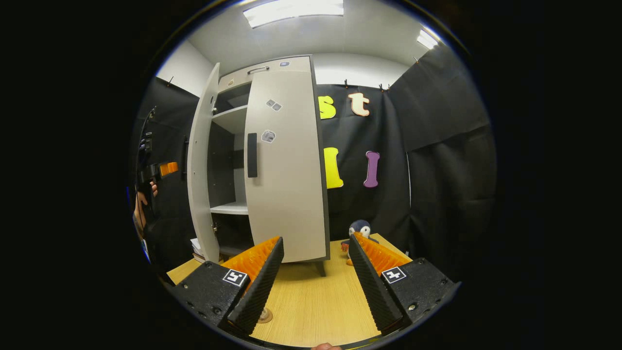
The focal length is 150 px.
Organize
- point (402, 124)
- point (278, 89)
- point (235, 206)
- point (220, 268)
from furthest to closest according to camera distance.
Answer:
point (402, 124) > point (235, 206) > point (278, 89) > point (220, 268)

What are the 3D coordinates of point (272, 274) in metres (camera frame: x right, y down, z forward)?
(-0.032, 0.083, 0.097)

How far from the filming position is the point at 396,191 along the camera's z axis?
0.95 m

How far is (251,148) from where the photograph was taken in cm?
41.3

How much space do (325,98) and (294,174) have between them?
0.86m

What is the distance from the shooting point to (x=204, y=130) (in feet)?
1.49

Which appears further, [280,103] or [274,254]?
[280,103]

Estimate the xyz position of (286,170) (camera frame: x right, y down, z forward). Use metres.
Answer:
(-0.073, -0.054, 0.427)

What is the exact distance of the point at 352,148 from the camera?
935mm

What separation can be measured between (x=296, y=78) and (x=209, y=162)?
0.55 meters

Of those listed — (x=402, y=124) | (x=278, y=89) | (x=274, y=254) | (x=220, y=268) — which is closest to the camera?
(x=220, y=268)

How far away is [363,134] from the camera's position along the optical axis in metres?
0.93

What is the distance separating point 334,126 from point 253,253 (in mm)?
999

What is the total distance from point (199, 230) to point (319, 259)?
49.2 cm

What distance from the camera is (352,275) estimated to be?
0.43 metres

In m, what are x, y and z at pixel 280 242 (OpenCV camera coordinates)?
(-0.032, 0.064, 0.137)

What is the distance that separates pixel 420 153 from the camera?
780 mm

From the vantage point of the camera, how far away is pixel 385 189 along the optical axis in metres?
0.95

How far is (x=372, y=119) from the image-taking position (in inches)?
35.95

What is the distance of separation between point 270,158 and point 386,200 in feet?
2.89

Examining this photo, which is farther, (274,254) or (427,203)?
(427,203)

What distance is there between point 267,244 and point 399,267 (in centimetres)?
11.8

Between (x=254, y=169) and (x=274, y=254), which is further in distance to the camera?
(x=254, y=169)
